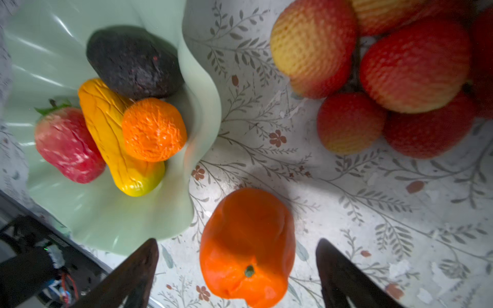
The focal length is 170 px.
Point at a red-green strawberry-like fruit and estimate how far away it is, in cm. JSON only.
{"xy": [415, 65], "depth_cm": 7.2}
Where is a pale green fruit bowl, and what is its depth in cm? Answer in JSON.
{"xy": [112, 220], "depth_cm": 17.1}
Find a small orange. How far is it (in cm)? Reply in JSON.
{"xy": [153, 125], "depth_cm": 13.6}
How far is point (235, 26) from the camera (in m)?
0.152
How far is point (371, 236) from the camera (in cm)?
13.6
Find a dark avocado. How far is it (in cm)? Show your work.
Location: (134, 62)
Edges: (118, 93), (151, 34)
Size in pixels = sqrt((151 - 118)**2 + (93 - 34)**2) = 68 px
Real size ~ 5.3 cm
Distance = focal length * real size / size in pixels = 170 * 5.3 / 68 = 13.2 cm
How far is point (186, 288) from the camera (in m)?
0.206
